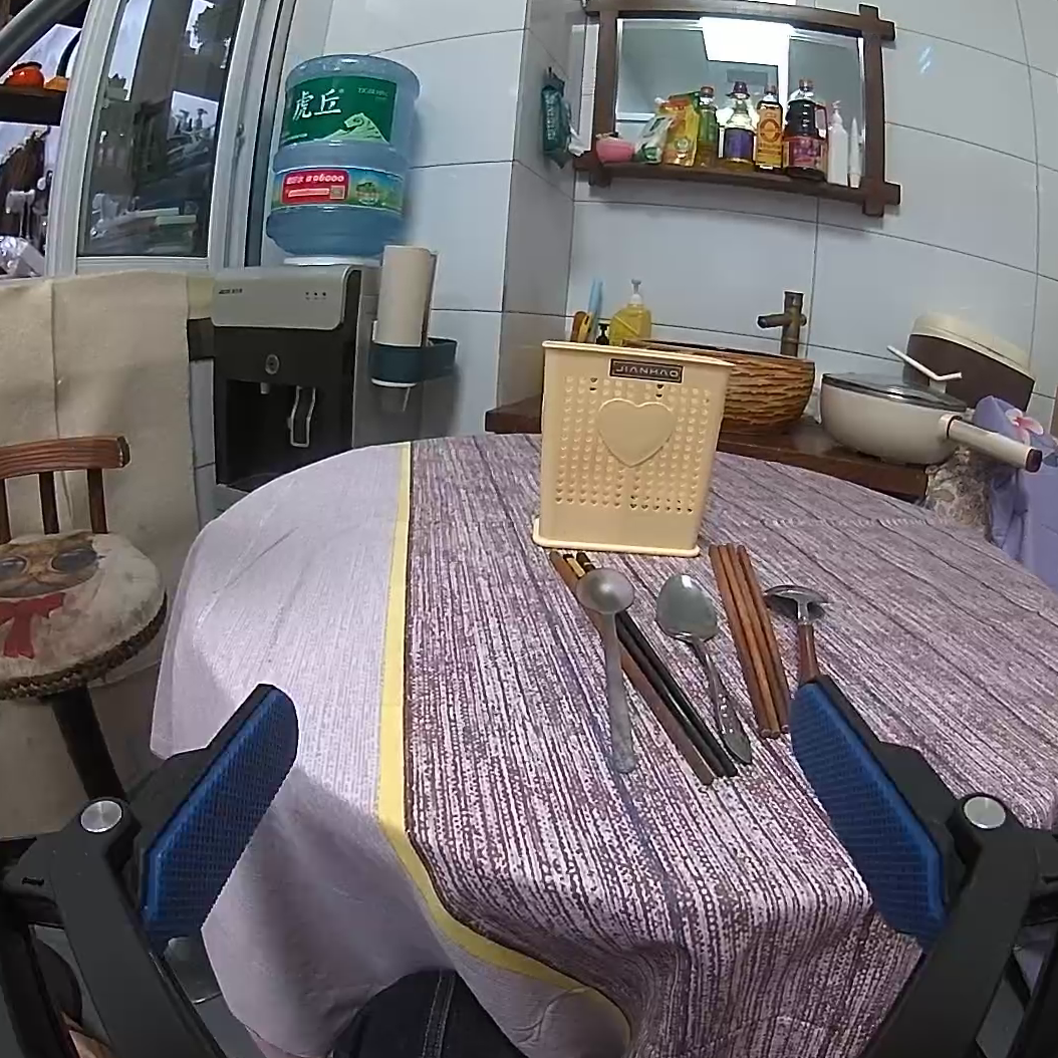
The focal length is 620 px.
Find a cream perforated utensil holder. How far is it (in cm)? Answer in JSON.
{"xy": [628, 419], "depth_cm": 44.2}
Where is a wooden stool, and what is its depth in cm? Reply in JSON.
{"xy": [42, 613], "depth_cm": 45.7}
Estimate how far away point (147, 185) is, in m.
0.842
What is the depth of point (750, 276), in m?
1.306
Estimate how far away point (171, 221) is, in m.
0.911
